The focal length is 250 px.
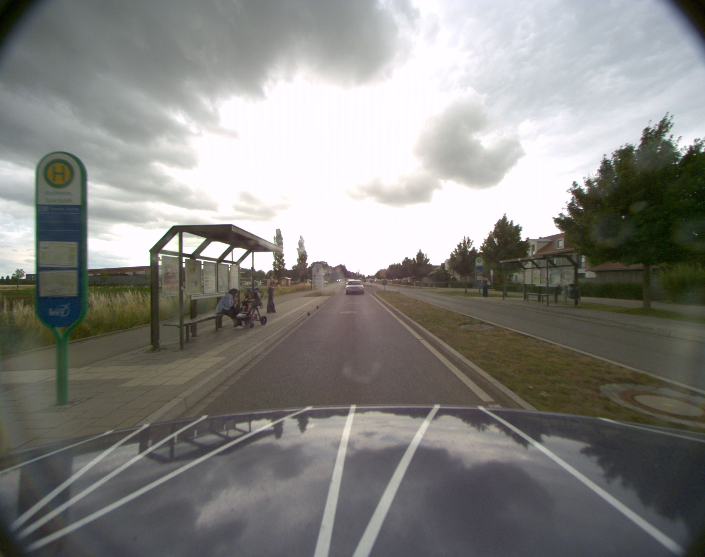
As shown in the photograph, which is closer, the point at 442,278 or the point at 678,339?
the point at 678,339

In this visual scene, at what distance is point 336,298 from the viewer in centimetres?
2089

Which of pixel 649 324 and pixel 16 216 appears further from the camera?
pixel 649 324

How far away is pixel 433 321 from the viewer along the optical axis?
8.89m

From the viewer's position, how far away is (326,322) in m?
9.49

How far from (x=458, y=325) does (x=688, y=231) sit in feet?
25.0

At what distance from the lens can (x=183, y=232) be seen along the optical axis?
5088 mm

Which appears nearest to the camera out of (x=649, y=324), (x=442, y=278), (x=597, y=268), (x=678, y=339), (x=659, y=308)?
(x=678, y=339)

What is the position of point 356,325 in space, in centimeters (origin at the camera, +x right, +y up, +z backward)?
(9, -156, -885)

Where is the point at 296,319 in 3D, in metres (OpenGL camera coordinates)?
(-2.22, -1.47, -9.52)

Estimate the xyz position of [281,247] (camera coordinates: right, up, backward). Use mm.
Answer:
(-22120, 10363, -75290)

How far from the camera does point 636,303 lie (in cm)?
1403

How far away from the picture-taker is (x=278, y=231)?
7541 cm

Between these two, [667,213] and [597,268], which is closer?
[667,213]

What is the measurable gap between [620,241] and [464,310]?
6104mm

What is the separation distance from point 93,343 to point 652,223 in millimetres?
17255

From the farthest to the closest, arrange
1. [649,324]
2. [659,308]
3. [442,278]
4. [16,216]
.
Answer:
[442,278], [659,308], [649,324], [16,216]

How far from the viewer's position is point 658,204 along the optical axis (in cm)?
842

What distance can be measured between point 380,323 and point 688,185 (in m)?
10.3

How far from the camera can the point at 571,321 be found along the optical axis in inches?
359

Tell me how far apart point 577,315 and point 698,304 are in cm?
988

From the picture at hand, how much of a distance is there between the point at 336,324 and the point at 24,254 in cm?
732

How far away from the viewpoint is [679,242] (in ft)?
26.4
